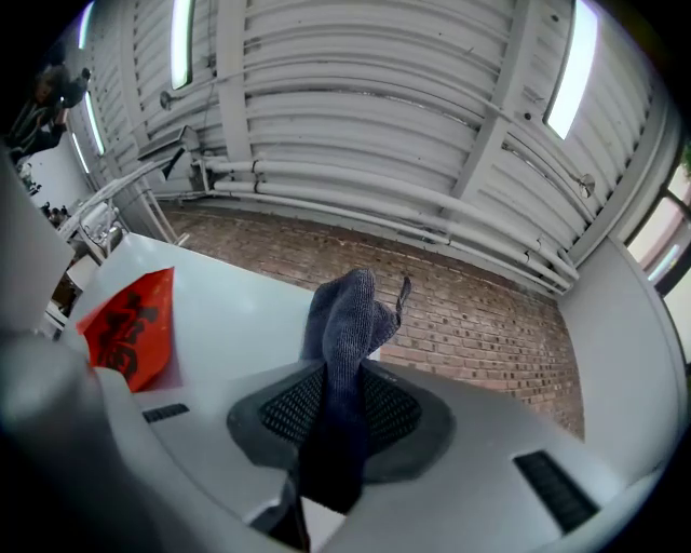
- From the camera, how far is the cloth near (342, 366), in inches?
= 3.7
- The surface at (336, 286) or the surface at (381, 247): which one is farther away from the camera?
= surface at (381, 247)
- camera to the surface at (354, 220) distance pls
Report lengths in inches.
= 50.3
- Hey, which is nearer the camera, the surface at (435, 320) or the surface at (283, 385)?
= surface at (283, 385)
- The surface at (400, 149) — depth, in inches?
= 39.7
- So how far away from us is the surface at (450, 235) in this picture, in inches?
= 42.8
